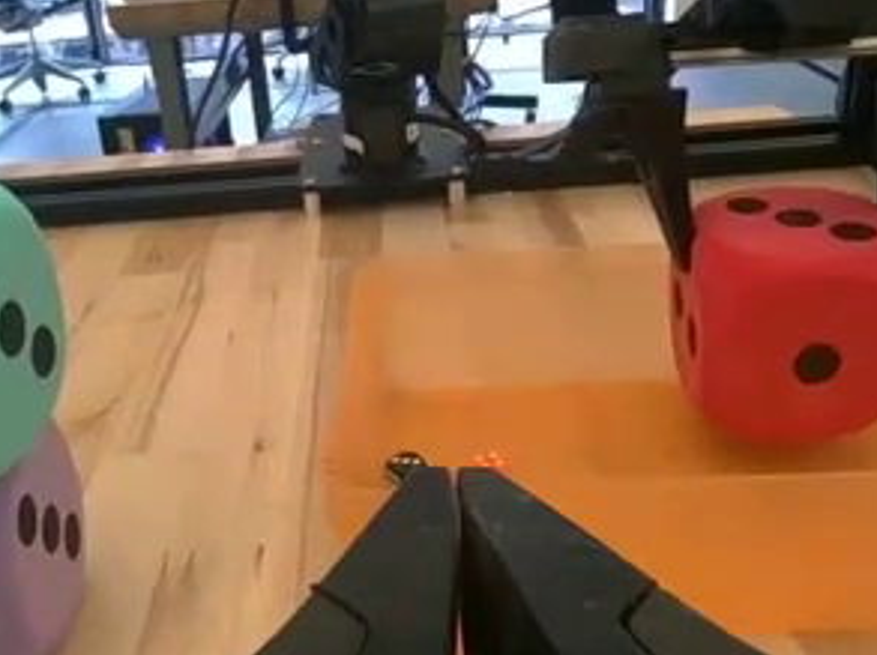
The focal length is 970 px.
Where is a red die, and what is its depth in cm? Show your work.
Position in the image: (797, 294)
Edges: (796, 189), (796, 444)
Apparent size = 444 - 189 = 255 px
Real size ~ 10.0 cm
Distance from the camera = focal length * real size / apparent size = 970 * 10.0 / 255 = 38.0 cm
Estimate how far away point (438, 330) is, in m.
0.464
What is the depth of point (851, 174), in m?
0.701
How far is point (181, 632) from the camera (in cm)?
33.9
